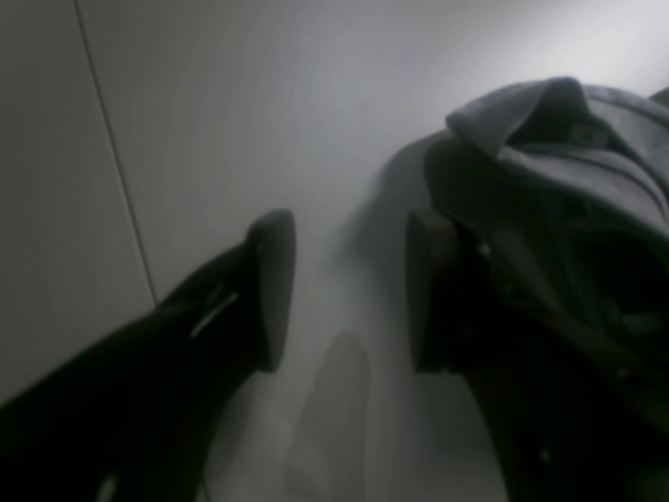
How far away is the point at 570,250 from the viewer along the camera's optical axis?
14.1cm

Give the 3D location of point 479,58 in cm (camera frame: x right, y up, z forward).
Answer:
(6.9, 9.2, 17.6)

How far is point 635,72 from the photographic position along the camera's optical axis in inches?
7.72

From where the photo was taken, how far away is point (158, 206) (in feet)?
0.448

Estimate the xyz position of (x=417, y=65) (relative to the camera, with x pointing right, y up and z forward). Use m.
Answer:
(0.038, 0.083, 0.168)

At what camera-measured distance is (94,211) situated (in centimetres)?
13.3

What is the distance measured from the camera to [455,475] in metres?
0.139

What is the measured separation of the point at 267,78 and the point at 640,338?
175 millimetres

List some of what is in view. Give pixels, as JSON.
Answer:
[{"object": "t-shirt", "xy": [640, 208]}]

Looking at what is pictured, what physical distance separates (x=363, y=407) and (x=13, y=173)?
0.142 metres

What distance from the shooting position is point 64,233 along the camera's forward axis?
13.0cm

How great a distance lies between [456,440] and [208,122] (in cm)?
15.3

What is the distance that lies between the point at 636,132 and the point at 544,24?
0.086 m

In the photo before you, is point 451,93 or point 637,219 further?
point 451,93

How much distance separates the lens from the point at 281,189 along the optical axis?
0.478 ft

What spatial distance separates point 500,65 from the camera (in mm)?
178
